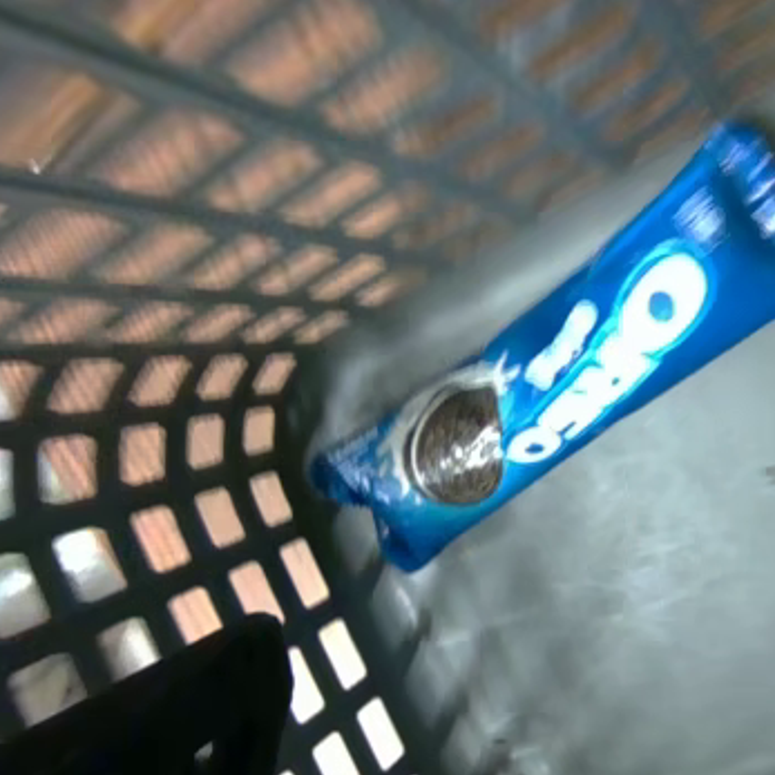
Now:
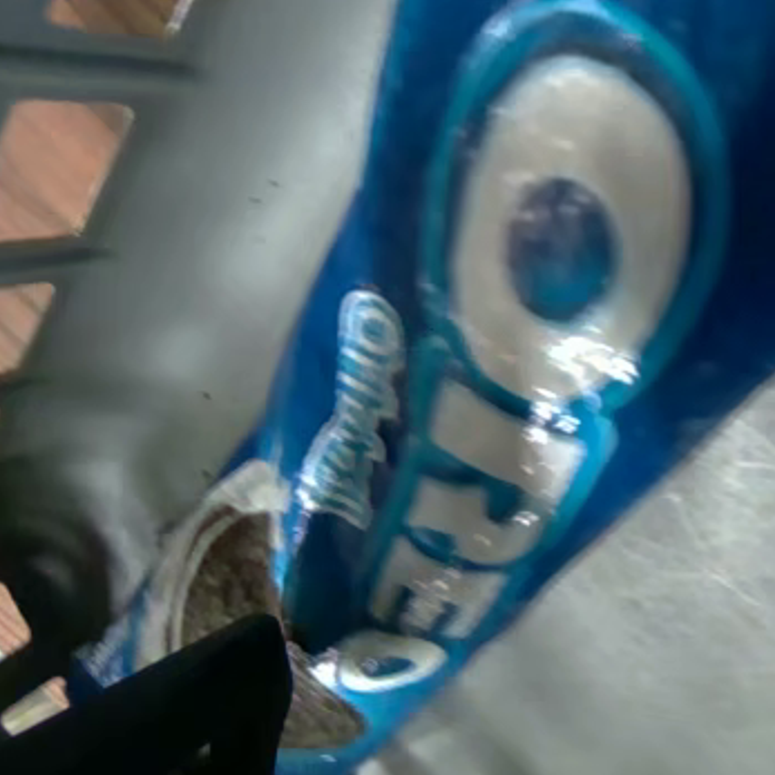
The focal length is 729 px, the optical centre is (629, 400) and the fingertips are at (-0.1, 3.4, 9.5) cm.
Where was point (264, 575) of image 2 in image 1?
[482, 408]
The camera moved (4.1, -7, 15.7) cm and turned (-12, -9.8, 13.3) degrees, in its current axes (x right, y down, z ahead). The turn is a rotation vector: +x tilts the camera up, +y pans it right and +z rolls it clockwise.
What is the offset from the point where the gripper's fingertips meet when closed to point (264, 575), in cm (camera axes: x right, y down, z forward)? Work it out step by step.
Same point in image 1: (482, 408)
Lens distortion: small
Without the rotation = (482, 408) rotated by (12, 9.8, -13.3) degrees = (595, 275)
Parallax in x = 595 − 264 = 331 px
Pixels from centre = 595 − 629 = -34 px
Depth = (focal length × move right − pixels from centre × move ahead) / parallax = (729 × 4.1 − (-34) × 15.7) / 331 = (2988.9 − (-533.8)) / 331 = 3522.7 / 331 = 10.6 cm
Right of the camera = (x − centre x) × depth / focal length = (264 − 629) × 10.6 / 729 = -5.3 cm
Down from the camera = (y − centre y) × depth / focal length = (575 − 400) × 10.6 / 729 = 2.5 cm
From the fingertips = (right, down, depth) − fingertips = (-5.3, 2.5, 10.6) − (-0.1, 3.4, 9.5) = (-5.2, -0.9, 1.1) cm
Is that point where the fingertips would close? no
